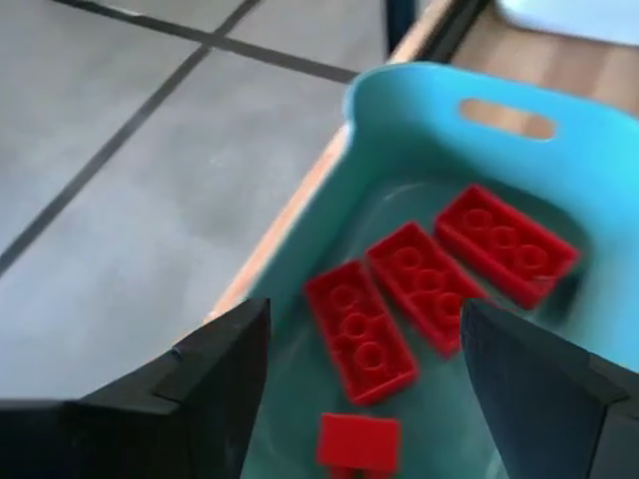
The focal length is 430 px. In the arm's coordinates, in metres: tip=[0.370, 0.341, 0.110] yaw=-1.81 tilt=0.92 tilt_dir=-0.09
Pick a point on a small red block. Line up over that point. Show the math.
Small red block: pixel (358, 441)
Going straight down, the gripper lands at: (401, 406)
Error right in the picture: about -0.016 m
Error up in the picture: about -0.018 m
Picture right, in the arm's axes = (cos(yaw), sin(yaw)) = (cos(-1.81), sin(-1.81)) = (-0.237, -0.972)
Picture up, in the arm's axes = (-sin(yaw), cos(yaw)) = (0.972, -0.237)
Move = error right * picture right + error up * picture up = -0.016 * (-0.237, -0.972) + (-0.018) * (0.972, -0.237) = (-0.014, 0.020) m
Target = tip + move = (0.370, 0.341) + (-0.014, 0.020) = (0.356, 0.361) m
Distance to move = sqrt((-0.014)^2 + 0.020^2) = 0.024 m
Lined up already (within 0.02 m)? 0.024 >= 0.02, so no
